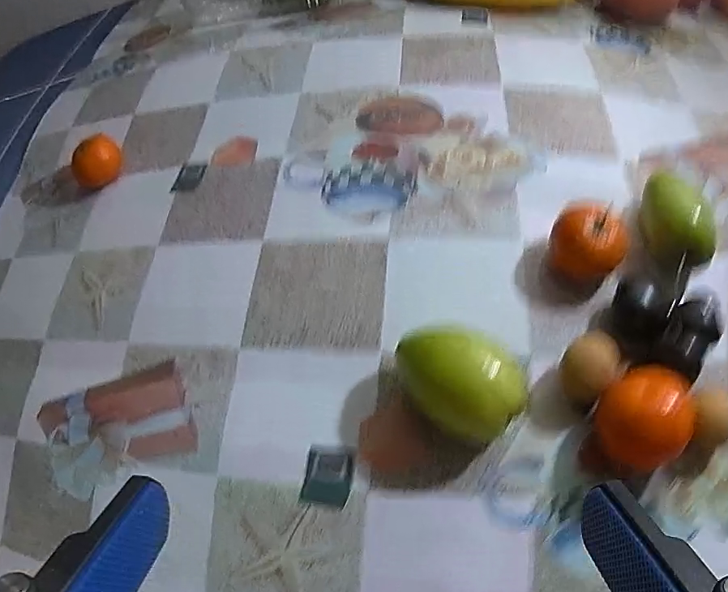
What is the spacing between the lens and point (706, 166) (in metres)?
0.25

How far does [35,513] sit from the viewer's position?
7.87 inches

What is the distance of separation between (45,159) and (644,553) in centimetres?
44.2

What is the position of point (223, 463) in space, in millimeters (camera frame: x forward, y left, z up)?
(203, 62, -72)

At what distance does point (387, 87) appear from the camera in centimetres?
30.8

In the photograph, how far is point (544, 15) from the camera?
0.34m

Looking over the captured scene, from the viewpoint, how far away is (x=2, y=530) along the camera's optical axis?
197 millimetres

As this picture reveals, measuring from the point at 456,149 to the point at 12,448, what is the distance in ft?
1.00

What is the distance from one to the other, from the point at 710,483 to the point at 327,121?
0.29 metres

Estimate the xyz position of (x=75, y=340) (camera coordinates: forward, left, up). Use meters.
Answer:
(0.248, 0.164, -0.022)

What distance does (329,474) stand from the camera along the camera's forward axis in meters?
0.19

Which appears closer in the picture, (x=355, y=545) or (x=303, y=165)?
(x=355, y=545)

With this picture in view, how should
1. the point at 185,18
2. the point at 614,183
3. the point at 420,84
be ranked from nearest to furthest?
the point at 614,183 < the point at 420,84 < the point at 185,18

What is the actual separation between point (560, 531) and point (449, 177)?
0.19 m

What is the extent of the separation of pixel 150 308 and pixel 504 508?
0.20m

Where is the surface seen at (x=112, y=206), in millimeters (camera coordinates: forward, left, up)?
(296, 166, 62)

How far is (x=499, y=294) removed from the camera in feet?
0.74

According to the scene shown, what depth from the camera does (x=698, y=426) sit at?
165 mm

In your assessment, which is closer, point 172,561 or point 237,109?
point 172,561

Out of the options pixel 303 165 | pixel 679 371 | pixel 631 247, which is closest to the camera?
pixel 679 371

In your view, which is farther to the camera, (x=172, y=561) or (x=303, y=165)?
(x=303, y=165)

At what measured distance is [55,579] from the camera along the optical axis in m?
0.06

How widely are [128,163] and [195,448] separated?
0.21 meters
